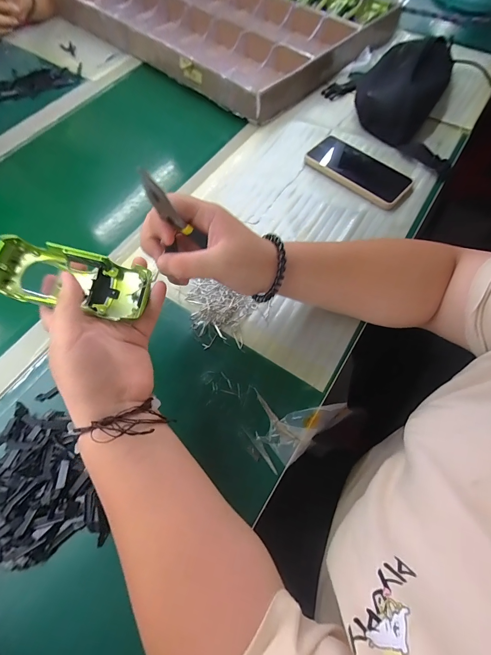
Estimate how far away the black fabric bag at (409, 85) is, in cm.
55.3
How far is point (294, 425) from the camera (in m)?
0.335
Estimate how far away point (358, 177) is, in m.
0.487
